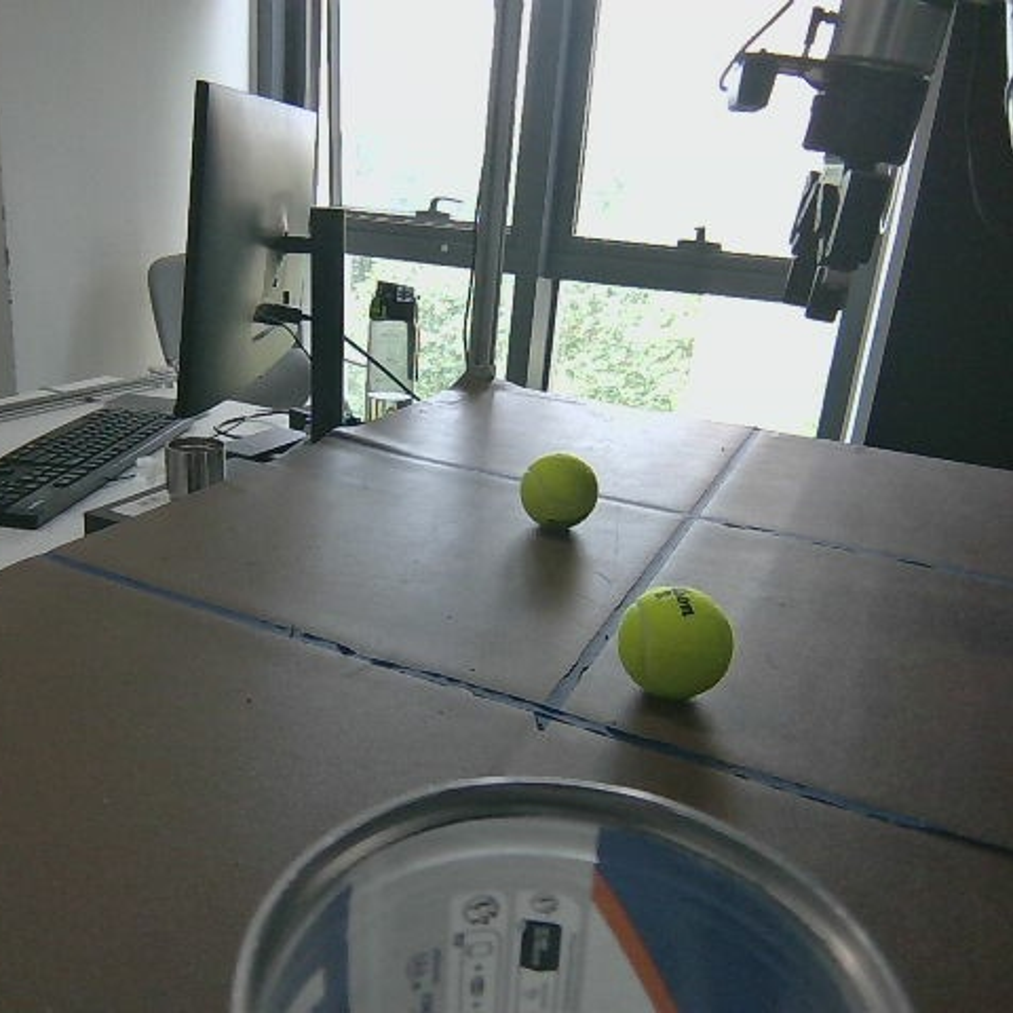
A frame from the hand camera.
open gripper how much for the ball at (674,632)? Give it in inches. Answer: 2.6
